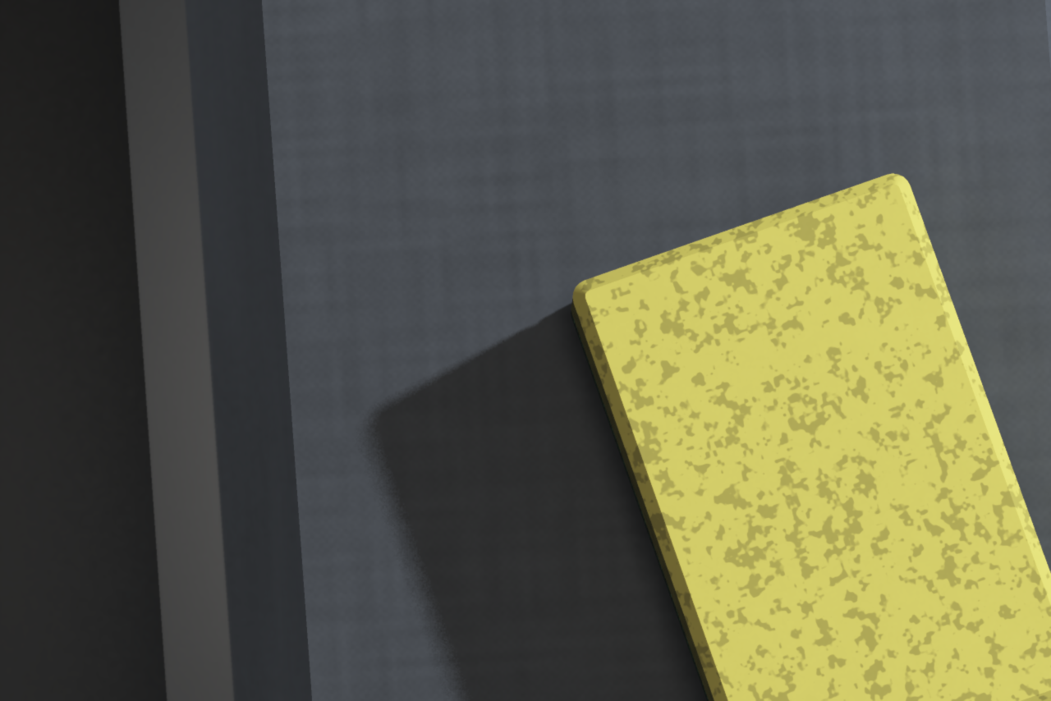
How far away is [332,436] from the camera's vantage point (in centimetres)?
64.2

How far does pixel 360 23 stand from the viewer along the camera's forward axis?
0.648 metres

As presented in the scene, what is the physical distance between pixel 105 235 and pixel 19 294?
1.8 centimetres

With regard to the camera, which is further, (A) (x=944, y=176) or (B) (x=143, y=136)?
(A) (x=944, y=176)

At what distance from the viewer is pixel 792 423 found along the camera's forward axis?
61.2 centimetres

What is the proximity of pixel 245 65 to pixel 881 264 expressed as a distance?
0.109 m

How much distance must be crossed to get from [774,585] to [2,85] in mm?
157

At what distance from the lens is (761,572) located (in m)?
0.610

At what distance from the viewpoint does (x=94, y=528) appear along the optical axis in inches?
25.10

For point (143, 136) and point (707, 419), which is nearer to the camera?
point (143, 136)

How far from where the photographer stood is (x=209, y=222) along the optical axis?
0.489 m

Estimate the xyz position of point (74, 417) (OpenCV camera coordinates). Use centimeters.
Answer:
(-7.6, 1.1, 63.9)

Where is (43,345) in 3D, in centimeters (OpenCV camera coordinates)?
(-8.1, -0.1, 64.0)

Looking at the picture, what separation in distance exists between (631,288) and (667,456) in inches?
1.10

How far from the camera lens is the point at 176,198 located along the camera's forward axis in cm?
47.4

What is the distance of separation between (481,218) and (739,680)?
0.094 metres

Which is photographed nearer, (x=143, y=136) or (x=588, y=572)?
(x=143, y=136)

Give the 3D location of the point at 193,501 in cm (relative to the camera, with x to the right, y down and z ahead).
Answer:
(-4.1, 1.9, 47.1)

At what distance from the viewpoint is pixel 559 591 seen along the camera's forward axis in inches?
25.18

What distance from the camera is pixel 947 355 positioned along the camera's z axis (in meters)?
0.613

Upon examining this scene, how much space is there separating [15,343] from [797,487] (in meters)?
0.135
